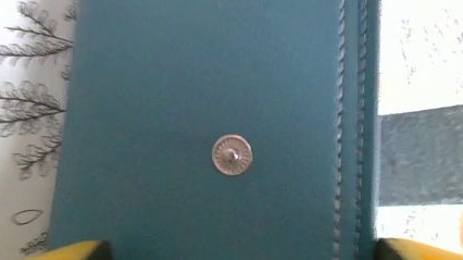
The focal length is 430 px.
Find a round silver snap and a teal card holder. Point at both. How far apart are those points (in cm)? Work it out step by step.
Round silver snap: at (233, 156), depth ≈ 9.3 cm
Teal card holder: at (240, 235), depth ≈ 9.0 cm
Difference in the image plane ≈ 1.7 cm
Depth difference = 9.3 - 9.0 = 0.3 cm
Total distance = √(difference in the image plane² + depth difference²) = √(1.7² + 0.3²) = 1.7 cm
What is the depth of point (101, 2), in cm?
10.8
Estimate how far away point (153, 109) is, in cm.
9.9
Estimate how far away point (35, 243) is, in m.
0.108
